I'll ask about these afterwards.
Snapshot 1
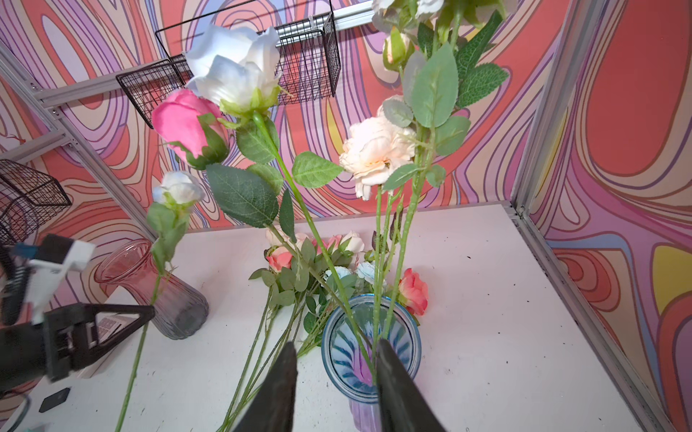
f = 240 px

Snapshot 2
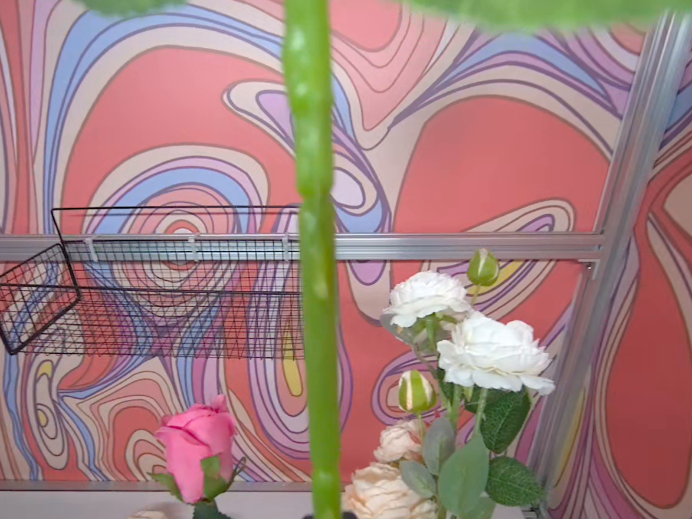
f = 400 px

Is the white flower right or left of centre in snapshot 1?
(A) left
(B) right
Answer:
A
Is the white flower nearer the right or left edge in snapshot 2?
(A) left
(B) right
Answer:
B
